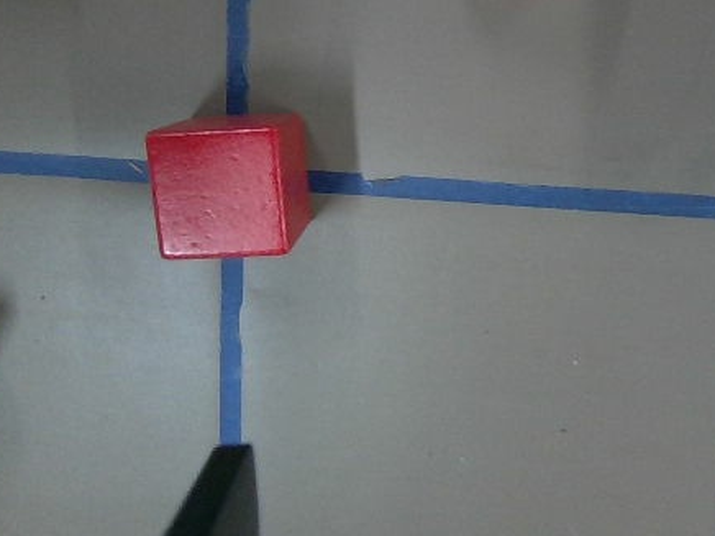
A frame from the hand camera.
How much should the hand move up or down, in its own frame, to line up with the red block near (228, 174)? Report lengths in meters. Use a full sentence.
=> The gripper's vertical error to the red block near (228, 174), expressed in its own frame, is 0.049 m up.
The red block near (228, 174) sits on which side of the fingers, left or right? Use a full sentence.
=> In the photo, the red block near (228, 174) is found to the left of the gripper.
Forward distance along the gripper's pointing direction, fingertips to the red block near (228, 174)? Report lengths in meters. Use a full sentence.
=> For the fingertips to be even with the red block near (228, 174), the arm must advance 0.119 m.
